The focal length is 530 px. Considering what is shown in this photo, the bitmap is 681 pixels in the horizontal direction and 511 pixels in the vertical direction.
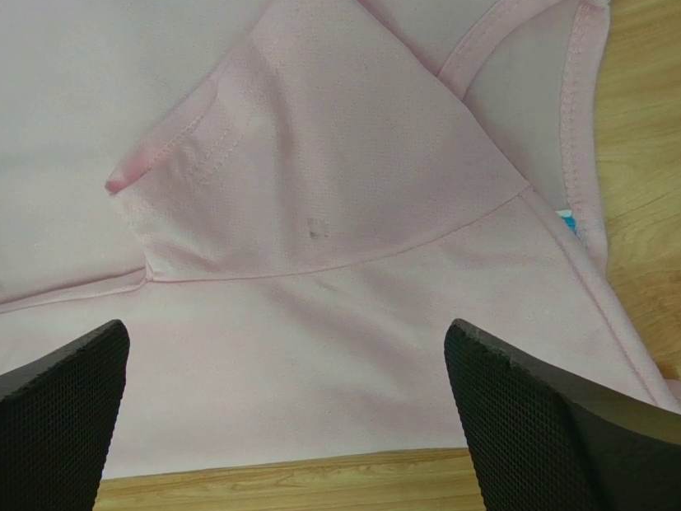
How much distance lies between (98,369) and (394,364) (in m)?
0.17

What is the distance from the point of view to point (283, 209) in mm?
249

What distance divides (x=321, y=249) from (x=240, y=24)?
0.349ft

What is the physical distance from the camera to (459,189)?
234mm

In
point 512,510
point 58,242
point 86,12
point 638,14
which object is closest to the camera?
point 512,510

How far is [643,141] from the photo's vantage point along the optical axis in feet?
0.71

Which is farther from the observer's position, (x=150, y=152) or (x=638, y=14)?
(x=150, y=152)

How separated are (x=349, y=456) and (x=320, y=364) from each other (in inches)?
2.12

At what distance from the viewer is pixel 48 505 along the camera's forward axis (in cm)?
9.4

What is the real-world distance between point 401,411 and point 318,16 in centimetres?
18.7

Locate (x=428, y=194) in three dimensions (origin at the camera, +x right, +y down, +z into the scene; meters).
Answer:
(0.038, -0.027, 0.237)

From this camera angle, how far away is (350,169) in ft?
0.79

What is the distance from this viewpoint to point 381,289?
0.25m

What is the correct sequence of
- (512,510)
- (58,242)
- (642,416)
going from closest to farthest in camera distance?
1. (642,416)
2. (512,510)
3. (58,242)

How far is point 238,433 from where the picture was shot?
0.29 metres

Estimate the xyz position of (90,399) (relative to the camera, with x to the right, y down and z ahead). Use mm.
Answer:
(-56, 32, 113)

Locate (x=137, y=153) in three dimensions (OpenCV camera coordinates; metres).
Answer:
(-0.100, -0.050, 0.254)

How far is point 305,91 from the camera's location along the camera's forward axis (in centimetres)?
23.4

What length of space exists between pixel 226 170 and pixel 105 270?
0.09 m

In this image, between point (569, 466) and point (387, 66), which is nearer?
point (569, 466)

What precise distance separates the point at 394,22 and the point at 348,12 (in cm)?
1.9

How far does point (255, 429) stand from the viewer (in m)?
0.28

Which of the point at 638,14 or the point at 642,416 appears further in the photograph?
the point at 638,14
